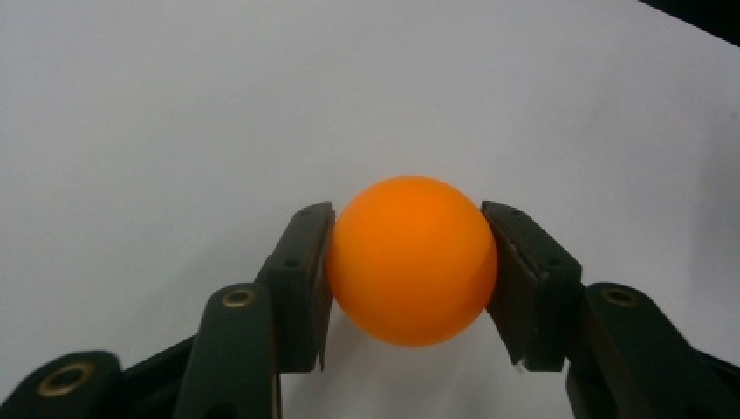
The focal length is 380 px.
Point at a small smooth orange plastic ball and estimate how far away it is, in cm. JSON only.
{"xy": [412, 259], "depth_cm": 7.3}
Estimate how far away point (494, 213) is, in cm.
8.8
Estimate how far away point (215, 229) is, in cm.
13.5
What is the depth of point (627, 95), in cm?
21.9
